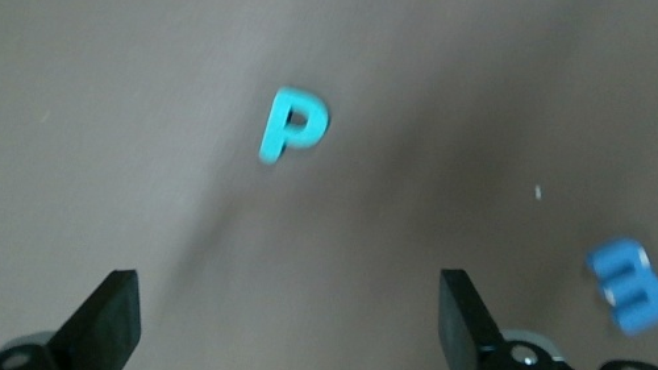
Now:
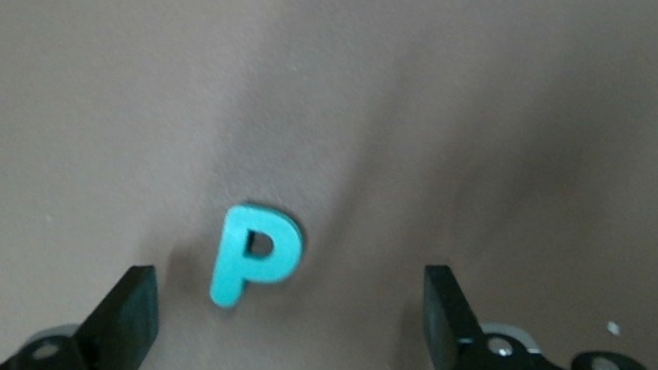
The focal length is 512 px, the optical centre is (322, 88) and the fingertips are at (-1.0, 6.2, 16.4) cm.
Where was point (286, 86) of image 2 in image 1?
[322, 5]
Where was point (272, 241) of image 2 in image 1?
[306, 118]
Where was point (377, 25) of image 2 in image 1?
out of view
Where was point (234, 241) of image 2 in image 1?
[279, 115]
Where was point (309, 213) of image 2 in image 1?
[335, 98]
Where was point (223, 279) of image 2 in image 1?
[269, 142]
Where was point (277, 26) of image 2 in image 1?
out of view
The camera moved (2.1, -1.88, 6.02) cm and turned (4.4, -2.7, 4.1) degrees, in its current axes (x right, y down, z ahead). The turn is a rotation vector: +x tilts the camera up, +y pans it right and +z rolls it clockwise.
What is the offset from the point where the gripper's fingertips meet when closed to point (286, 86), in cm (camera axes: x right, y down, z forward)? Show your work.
In image 1: (322, 5)
Lens distortion: small
With the camera's turn undone = (322, 5) rotated by (-4.4, 2.7, -4.1) degrees = (342, 44)
Parallax in x = 342 - 286 = 56 px
Pixels from centre = 342 - 322 = 20 px
Depth = (focal length · move right - pixels from centre · move ahead) / parallax = (512 · 2.1 - 20 · 6.02) / 56 = (1075.2 - 120.4) / 56 = 954.8 / 56 = 17.1 cm
Right of the camera = (x - centre x) · depth / focal length = (286 - 322) · 17.1 / 512 = -1.2 cm
Down from the camera = (y - centre y) · depth / focal length = (86 - 88) · 17.1 / 512 = -0.1 cm
From the fingertips = (right, down, depth) - fingertips = (-1.2, -0.1, 17.1) - (-1.0, 6.2, 16.4) = (-0.2, -6.3, 0.7) cm
Between the fingers? no
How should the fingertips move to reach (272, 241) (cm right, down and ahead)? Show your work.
In image 1: (306, 118)
Lens distortion: small
With the camera's turn undone = (306, 118) rotated by (-4.4, 2.7, -4.1) degrees = (334, 158)
Parallax in y = 158 - 241 = -83 px
Pixels from centre = 158 - 88 = 70 px
Depth = (focal length · move down - pixels from centre · move ahead) / parallax = (512 · (-1.88) - 70 · 6.02) / (-83) = (-962.56 - 421.4) / (-83) = -1383.96 / (-83) = 16.7 cm
Right of the camera = (x - centre x) · depth / focal length = (272 - 322) · 16.7 / 512 = -1.6 cm
Down from the camera = (y - centre y) · depth / focal length = (241 - 88) · 16.7 / 512 = 5.0 cm
From the fingertips = (right, down, depth) - fingertips = (-1.6, 5.0, 16.7) - (-1.0, 6.2, 16.4) = (-0.6, -1.2, 0.3) cm
Between the fingers? maybe
